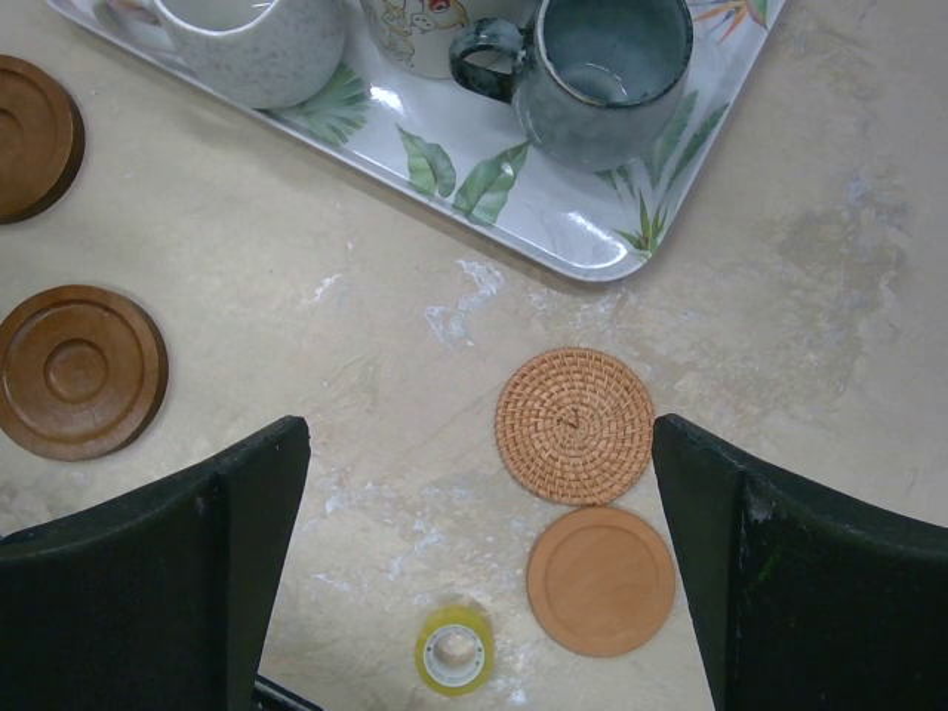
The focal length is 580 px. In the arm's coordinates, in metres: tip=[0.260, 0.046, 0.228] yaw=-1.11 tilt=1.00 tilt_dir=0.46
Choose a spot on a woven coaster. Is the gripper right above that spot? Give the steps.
Woven coaster: pixel (573, 411)
Going straight down, the gripper lands at: (483, 424)
Offset right in the picture ≈ 0.057 m
Offset up in the picture ≈ 0.009 m
Picture right, in the arm's axes = (cos(yaw), sin(yaw)) = (cos(-1.11), sin(-1.11)) = (0.445, -0.896)
Picture up, in the arm's axes = (-sin(yaw), cos(yaw)) = (0.896, 0.445)
Move = offset right * picture right + offset up * picture up = 0.057 * (0.445, -0.896) + 0.009 * (0.896, 0.445) = (0.033, -0.047) m
Goal = tip + move = (0.260, 0.046) + (0.033, -0.047) = (0.293, -0.001) m
Distance to move = sqrt(0.033^2 + (-0.047)^2) = 0.057 m
Lined up (within 0.02 m)? 0.057 >= 0.02, so no
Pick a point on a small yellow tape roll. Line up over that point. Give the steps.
Small yellow tape roll: pixel (452, 680)
Going straight down, the gripper lands at: (483, 424)
Offset right in the picture ≈ -0.018 m
Offset up in the picture ≈ -0.152 m
Picture right, in the arm's axes = (cos(yaw), sin(yaw)) = (cos(-1.11), sin(-1.11)) = (0.445, -0.896)
Picture up, in the arm's axes = (-sin(yaw), cos(yaw)) = (0.896, 0.445)
Move = offset right * picture right + offset up * picture up = -0.018 * (0.445, -0.896) + (-0.152) * (0.896, 0.445) = (-0.144, -0.052) m
Goal = tip + move = (0.260, 0.046) + (-0.144, -0.052) = (0.116, -0.006) m
Distance to move = sqrt((-0.144)^2 + (-0.052)^2) = 0.153 m
Lined up before the move (within 0.02 m)? 0.153 >= 0.02, so no
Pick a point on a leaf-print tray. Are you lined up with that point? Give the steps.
Leaf-print tray: pixel (425, 137)
Going straight down, the gripper lands at: (483, 424)
Offset right in the picture ≈ -0.036 m
Offset up in the picture ≈ 0.184 m
Picture right, in the arm's axes = (cos(yaw), sin(yaw)) = (cos(-1.11), sin(-1.11)) = (0.445, -0.896)
Picture up, in the arm's axes = (-sin(yaw), cos(yaw)) = (0.896, 0.445)
Move = offset right * picture right + offset up * picture up = -0.036 * (0.445, -0.896) + 0.184 * (0.896, 0.445) = (0.149, 0.114) m
Goal = tip + move = (0.260, 0.046) + (0.149, 0.114) = (0.409, 0.160) m
Distance to move = sqrt(0.149^2 + 0.114^2) = 0.188 m
Lined up (within 0.02 m)? 0.188 >= 0.02, so no
